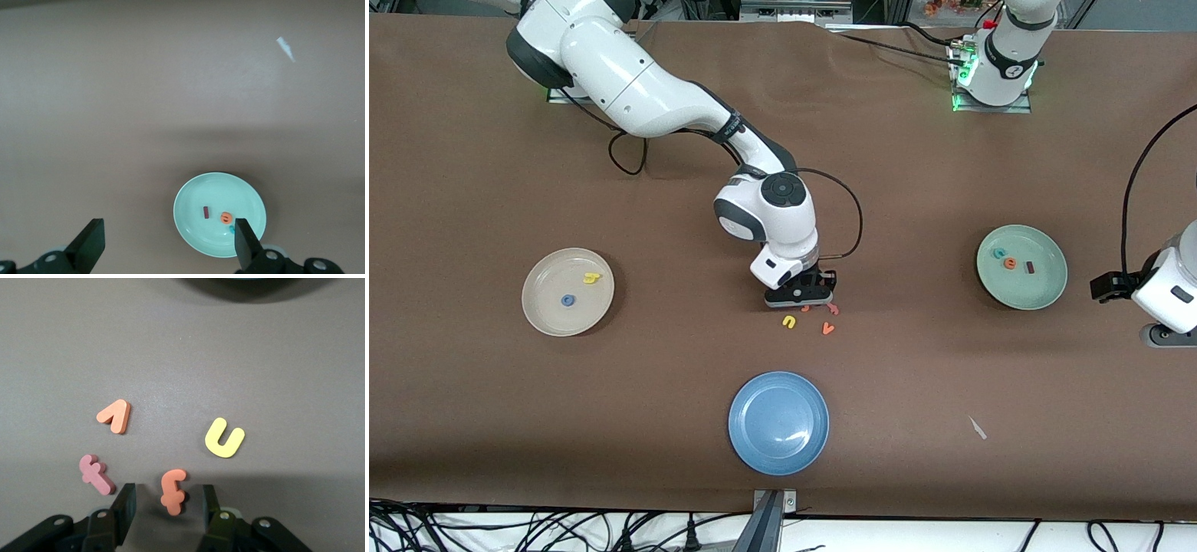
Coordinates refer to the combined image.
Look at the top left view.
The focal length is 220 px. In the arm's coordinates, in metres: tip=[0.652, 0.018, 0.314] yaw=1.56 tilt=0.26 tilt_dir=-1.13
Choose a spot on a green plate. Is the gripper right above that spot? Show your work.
Green plate: at (194, 197)
Where the gripper would land: (214, 138)
Gap right in the image ≈ -0.045 m
Gap up in the image ≈ -0.135 m
Image right, in the arm's axes = (cos(yaw), sin(yaw)) = (cos(1.56), sin(1.56)) = (0.011, 1.000)
Image up, in the arm's axes = (-sin(yaw), cos(yaw)) = (-1.000, 0.011)
Move = gap right × image right + gap up × image up = -0.045 × (0.011, 1.000) + (-0.135) × (-1.000, 0.011) = (0.135, -0.046) m
Goal = tip + move = (0.652, 0.018) + (0.135, -0.046) = (0.787, -0.028) m
Length of the move = √(0.135² + (-0.046)²) = 0.143 m
Lined up (within 0.02 m)? 0.143 ≥ 0.02, so no
